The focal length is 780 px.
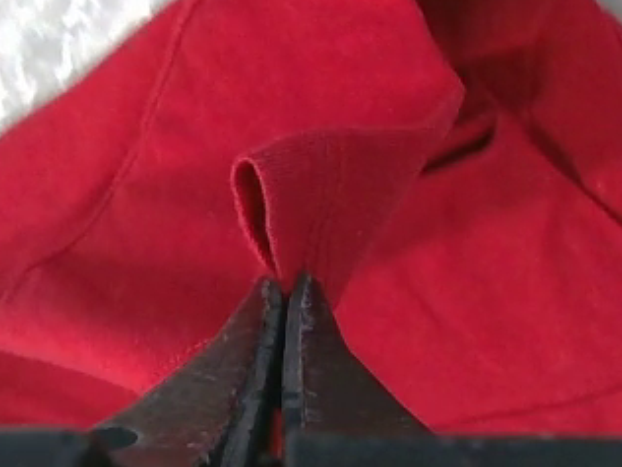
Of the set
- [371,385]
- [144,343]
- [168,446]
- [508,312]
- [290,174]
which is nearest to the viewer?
[168,446]

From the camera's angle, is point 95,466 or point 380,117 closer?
point 95,466

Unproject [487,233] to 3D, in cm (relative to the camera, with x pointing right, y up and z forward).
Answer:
(6.4, 0.0, 27.9)

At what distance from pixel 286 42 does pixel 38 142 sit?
0.474 feet

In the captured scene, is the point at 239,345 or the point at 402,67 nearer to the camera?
the point at 239,345

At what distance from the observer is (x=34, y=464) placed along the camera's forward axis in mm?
34

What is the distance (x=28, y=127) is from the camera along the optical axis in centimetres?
35.6

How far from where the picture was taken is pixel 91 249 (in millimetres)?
346

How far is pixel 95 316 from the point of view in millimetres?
341

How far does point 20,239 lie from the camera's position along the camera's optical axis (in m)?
0.369

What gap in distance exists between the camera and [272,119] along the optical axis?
28.8 cm

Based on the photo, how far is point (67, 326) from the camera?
1.133ft

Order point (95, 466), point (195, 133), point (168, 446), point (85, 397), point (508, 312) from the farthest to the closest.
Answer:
point (85, 397) > point (195, 133) > point (508, 312) > point (168, 446) > point (95, 466)

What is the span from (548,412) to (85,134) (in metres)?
0.224

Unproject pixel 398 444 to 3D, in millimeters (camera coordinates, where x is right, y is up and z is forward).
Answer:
(4, -9, 34)

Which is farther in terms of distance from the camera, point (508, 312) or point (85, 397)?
point (85, 397)

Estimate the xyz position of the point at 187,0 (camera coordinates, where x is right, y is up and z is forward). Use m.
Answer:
(-0.047, 0.089, 0.292)

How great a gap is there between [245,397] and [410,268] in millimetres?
209

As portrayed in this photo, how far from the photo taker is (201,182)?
0.316 meters

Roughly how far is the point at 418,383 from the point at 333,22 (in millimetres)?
146

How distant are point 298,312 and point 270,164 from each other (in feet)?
0.137

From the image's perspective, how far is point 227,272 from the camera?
1.054 feet

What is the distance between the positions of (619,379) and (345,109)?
13.8 cm
